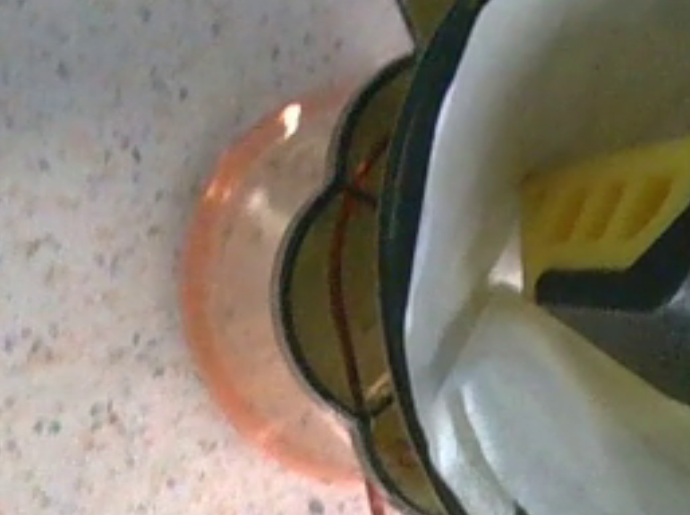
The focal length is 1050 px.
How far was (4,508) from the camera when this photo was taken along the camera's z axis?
25.7cm

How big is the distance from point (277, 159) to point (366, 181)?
0.089 meters

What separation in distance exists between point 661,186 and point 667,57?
0.081 feet

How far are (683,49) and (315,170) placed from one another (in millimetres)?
145

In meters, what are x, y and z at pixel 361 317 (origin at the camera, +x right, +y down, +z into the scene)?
(0.003, 0.011, 0.188)

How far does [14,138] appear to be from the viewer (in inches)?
10.25

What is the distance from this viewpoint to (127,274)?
0.874 ft

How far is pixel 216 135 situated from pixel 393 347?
17.0 cm

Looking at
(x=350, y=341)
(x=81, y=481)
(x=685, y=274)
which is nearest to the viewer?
(x=685, y=274)

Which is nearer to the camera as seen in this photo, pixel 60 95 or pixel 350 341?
pixel 350 341

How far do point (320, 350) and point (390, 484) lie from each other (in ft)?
0.088

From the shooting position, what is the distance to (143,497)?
0.870 feet

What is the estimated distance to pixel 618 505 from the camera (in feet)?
0.400

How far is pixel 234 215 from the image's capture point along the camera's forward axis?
27.3 centimetres

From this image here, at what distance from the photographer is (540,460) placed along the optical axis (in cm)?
11.6

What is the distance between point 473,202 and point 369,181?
0.216 ft

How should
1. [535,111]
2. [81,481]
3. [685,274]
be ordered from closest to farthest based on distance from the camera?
[685,274] < [535,111] < [81,481]

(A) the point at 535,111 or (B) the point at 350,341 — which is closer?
(A) the point at 535,111

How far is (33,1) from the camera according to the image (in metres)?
0.263

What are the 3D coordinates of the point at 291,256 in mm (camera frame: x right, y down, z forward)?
(-9, 0, 187)

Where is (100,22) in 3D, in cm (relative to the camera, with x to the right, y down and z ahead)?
(-5.7, -5.6, 26.7)

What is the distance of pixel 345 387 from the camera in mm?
187

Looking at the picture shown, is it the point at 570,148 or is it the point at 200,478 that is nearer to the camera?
the point at 570,148
